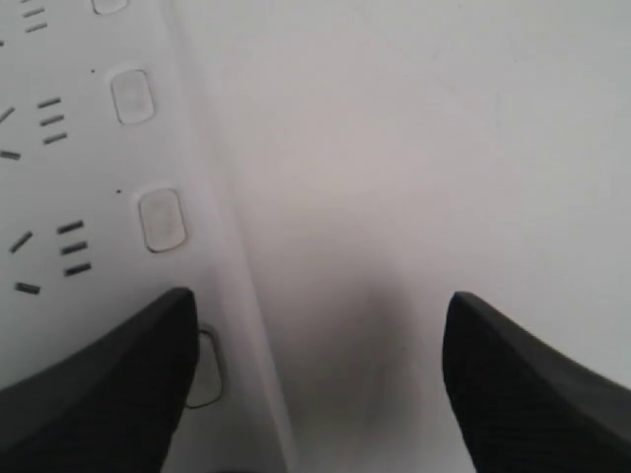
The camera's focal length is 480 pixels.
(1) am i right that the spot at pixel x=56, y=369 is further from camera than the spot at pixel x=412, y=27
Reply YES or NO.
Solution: NO.
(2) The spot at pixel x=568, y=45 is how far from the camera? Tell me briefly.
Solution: The camera is 16.1 cm from the spot at pixel x=568, y=45.
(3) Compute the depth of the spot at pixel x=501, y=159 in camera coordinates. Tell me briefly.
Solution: I'd estimate 15.3 cm.
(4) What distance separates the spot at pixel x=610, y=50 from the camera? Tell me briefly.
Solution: Roughly 16.0 cm.
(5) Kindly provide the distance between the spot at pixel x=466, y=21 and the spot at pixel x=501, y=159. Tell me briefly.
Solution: Estimated: 5.1 cm.
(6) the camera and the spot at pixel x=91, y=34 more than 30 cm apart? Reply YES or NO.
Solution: NO.
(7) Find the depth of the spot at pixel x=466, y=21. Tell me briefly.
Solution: 16.6 cm.
